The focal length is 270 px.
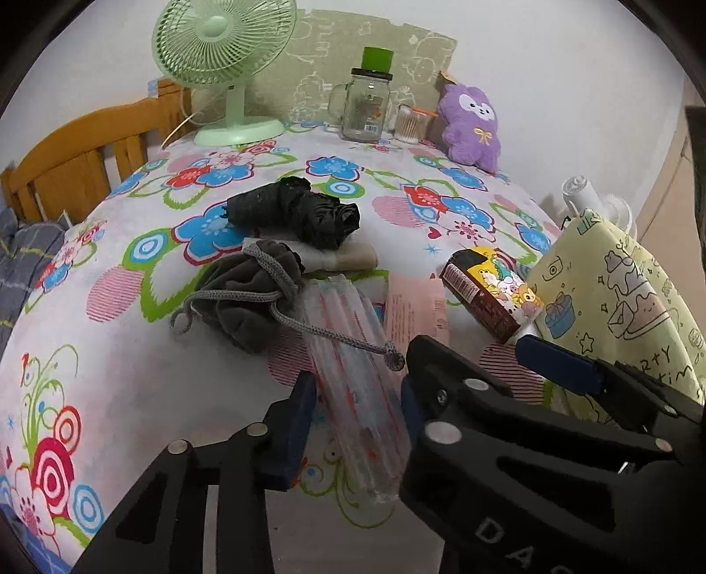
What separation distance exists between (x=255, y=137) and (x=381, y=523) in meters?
0.496

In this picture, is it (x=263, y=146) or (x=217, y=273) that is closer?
(x=217, y=273)

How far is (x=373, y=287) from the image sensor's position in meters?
0.182

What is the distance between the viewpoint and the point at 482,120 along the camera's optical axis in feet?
1.313

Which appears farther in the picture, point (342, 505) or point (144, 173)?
point (144, 173)

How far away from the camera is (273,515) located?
86 mm

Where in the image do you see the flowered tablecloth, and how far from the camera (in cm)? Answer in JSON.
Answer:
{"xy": [133, 389], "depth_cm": 10.6}

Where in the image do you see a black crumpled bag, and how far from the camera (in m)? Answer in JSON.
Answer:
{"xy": [300, 214], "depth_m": 0.170}

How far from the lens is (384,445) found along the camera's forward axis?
10.9cm

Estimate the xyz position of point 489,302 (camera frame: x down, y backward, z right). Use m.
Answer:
(-0.004, -0.166, 0.088)

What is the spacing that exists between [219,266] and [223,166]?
0.249 metres

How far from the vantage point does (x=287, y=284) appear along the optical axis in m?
0.128

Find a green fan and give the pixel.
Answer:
(221, 58)

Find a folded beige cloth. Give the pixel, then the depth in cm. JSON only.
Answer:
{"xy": [349, 258], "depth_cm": 18.1}

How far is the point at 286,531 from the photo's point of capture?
0.083 metres

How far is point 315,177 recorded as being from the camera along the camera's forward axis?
0.286 metres

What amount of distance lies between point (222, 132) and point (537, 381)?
0.525m

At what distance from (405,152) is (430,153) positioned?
7.1cm

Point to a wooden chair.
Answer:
[75, 155]

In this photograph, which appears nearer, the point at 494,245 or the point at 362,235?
the point at 362,235

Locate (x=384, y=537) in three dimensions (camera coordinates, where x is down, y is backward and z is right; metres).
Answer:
(0.099, -0.086, 0.013)

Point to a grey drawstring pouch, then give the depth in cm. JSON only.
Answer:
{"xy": [247, 292], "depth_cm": 12.1}

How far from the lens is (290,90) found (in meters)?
0.422
